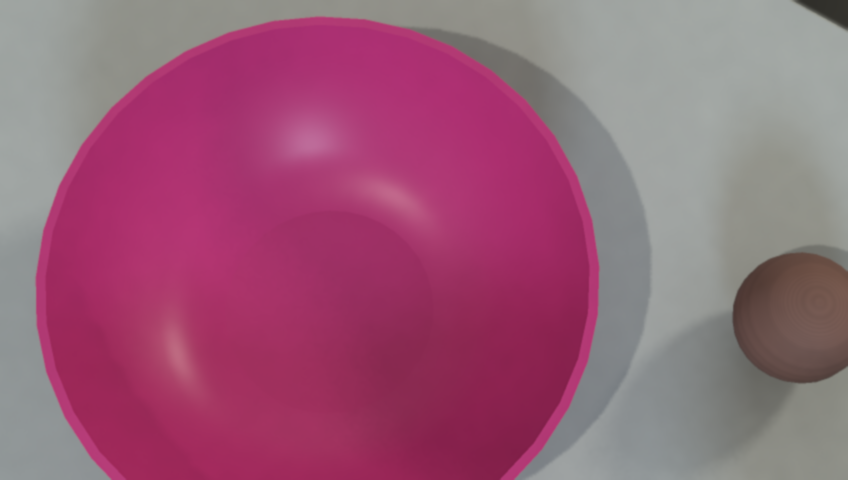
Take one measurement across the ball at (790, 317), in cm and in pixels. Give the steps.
Physical size ≈ 4.1 cm
Edges: (790, 253), (790, 381)
Apparent size = 381 − 253 = 128 px
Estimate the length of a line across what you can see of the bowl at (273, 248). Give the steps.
Physical size ≈ 17.0 cm
Edges: (40, 248), (596, 248)
Apparent size = 596 − 40 = 556 px
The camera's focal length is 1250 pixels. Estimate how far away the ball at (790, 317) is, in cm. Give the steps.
Depth = focal length × physical size / apparent size = 1250 × 4.1 / 128 = 40.0 cm
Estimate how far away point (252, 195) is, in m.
0.435
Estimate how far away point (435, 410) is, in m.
0.412
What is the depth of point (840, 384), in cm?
42.3
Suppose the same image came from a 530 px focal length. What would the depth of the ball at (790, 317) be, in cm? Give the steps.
Depth = focal length × physical size / apparent size = 530 × 4.1 / 128 = 17.0 cm
